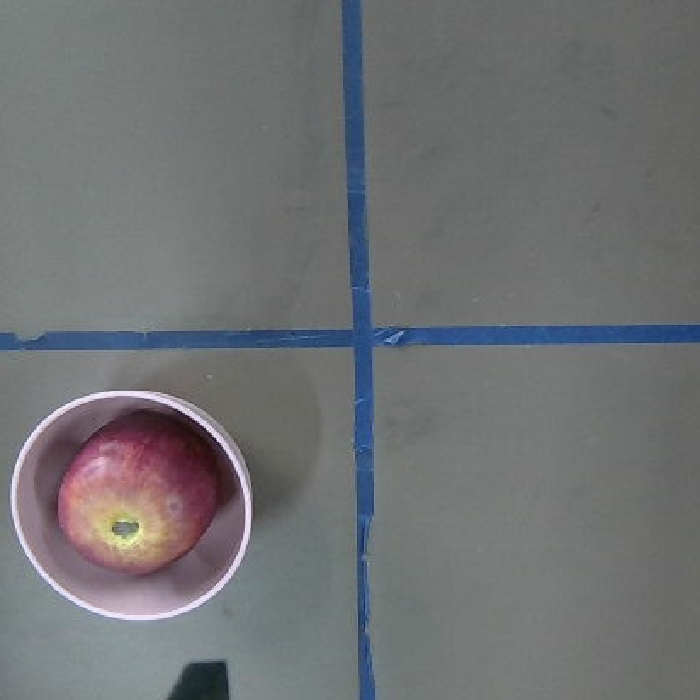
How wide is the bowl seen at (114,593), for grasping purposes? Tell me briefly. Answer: 11.6 centimetres wide.
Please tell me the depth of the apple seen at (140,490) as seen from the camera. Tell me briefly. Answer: Around 37.1 centimetres.
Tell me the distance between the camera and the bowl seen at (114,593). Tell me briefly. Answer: 40.8 centimetres.
